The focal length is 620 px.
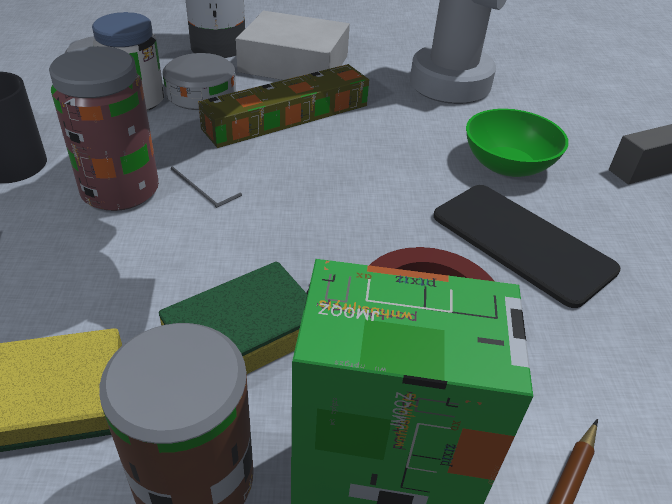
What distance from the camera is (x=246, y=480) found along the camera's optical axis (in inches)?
14.21

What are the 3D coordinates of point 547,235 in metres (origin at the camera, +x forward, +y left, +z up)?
(0.569, -0.191, 0.015)

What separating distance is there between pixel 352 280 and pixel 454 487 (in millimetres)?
114

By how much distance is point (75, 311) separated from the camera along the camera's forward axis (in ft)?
1.577

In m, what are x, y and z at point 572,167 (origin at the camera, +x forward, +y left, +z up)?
(0.668, -0.250, 0.089)

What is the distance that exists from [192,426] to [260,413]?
0.137 metres

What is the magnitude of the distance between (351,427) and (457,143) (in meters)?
0.472

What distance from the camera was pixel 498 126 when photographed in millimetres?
684

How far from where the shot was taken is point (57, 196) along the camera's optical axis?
1.924 ft

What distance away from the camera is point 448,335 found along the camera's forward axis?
0.271 metres

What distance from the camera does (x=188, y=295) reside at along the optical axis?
1.642ft

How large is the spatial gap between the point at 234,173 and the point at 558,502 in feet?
1.364

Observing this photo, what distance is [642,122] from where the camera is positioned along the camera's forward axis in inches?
29.36

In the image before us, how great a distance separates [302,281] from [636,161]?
0.365 m

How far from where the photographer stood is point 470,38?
0.723 m

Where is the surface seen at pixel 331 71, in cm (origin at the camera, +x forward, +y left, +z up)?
(72.9, 0.6, 21.3)

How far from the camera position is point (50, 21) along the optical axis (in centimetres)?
88.7
